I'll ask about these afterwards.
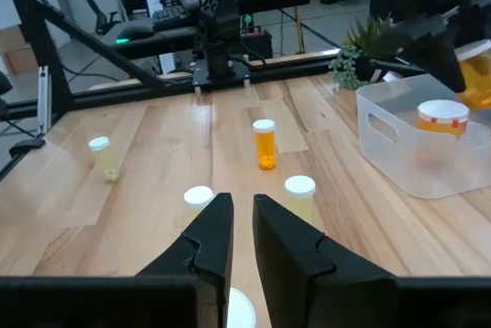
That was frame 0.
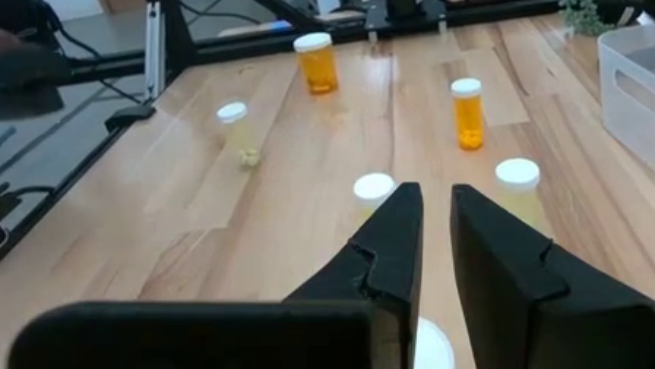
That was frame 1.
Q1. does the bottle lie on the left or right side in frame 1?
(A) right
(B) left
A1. (A) right

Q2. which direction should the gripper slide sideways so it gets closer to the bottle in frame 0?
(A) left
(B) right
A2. (A) left

